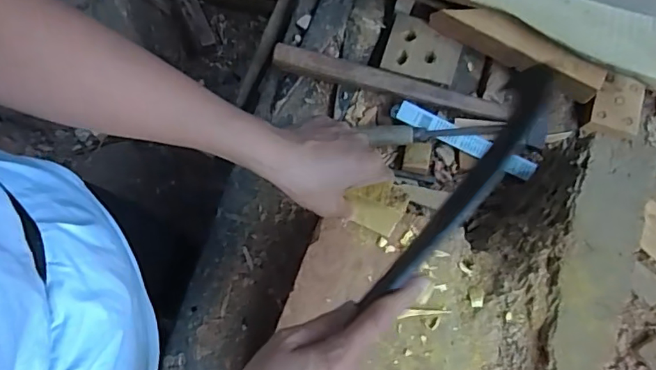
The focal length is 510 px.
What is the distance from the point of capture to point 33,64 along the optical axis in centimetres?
27.1

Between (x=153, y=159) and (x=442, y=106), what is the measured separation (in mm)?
877

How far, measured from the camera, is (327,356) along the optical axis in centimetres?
34.1

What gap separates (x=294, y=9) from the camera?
753mm

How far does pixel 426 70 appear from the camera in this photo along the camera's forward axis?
0.692 meters

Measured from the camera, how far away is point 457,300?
0.507 meters

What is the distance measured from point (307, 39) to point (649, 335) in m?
0.607

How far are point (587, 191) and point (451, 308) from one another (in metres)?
0.192

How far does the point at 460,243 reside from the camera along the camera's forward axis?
1.715 ft

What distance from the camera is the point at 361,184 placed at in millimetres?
424

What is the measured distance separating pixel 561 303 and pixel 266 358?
1.045 ft

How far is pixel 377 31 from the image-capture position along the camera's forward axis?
0.724 metres

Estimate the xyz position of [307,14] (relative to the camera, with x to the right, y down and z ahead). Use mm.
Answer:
(-29, -247, 736)

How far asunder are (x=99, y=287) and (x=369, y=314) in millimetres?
190

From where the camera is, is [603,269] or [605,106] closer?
[603,269]

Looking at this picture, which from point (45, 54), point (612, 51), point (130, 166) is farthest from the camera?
point (130, 166)

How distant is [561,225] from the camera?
0.532 m

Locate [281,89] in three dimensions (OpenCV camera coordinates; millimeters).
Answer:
(-66, -133, 710)

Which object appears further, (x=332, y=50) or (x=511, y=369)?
(x=332, y=50)

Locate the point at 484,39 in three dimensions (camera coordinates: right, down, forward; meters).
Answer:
(0.210, -0.195, 0.679)

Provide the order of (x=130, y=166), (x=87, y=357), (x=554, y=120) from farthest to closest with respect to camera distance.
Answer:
1. (x=130, y=166)
2. (x=554, y=120)
3. (x=87, y=357)

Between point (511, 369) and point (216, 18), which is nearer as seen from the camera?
point (511, 369)

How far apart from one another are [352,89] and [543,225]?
307 millimetres
